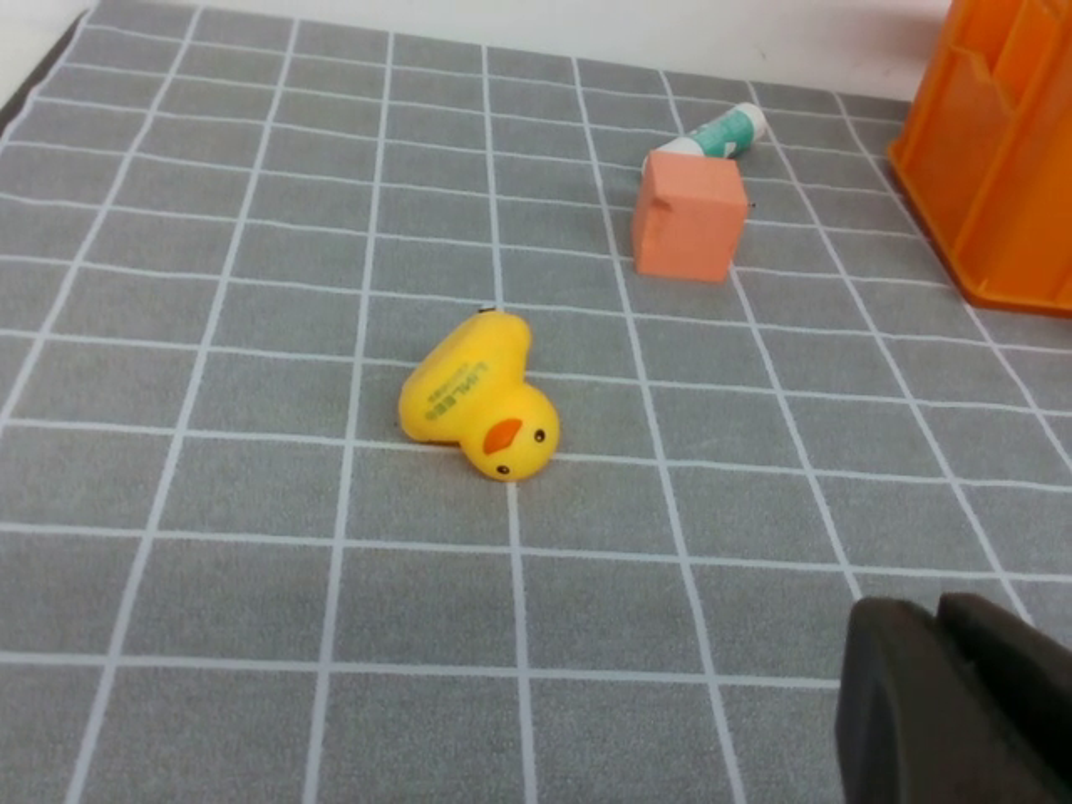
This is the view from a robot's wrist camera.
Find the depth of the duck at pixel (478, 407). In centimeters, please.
Approximately 29.6 cm.

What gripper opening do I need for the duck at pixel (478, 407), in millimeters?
Maybe 46 mm.

